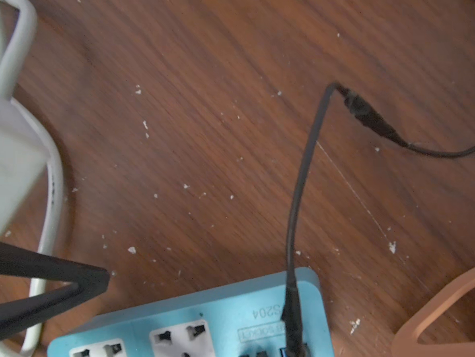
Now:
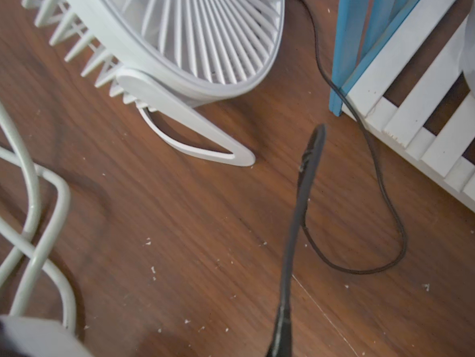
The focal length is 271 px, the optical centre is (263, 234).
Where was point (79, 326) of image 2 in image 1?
[68, 188]
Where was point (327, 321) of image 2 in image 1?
[349, 190]
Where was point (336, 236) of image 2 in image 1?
[370, 85]
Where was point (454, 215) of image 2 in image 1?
out of view
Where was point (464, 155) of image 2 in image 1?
out of view
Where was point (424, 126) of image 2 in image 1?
out of view
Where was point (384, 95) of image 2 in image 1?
out of view
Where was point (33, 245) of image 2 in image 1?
[5, 92]
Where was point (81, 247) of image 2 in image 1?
[61, 97]
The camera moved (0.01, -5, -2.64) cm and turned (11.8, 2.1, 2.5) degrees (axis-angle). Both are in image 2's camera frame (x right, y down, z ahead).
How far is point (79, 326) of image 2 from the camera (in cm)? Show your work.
Match in image 1: (68, 188)
Lens distortion: small, but non-square pixels can throw off triangulation
Depth by eye ≈ 20.4 cm
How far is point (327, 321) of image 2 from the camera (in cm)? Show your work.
Match in image 1: (349, 190)
Lens distortion: small, but non-square pixels can throw off triangulation
Depth by eye ≈ 19.1 cm
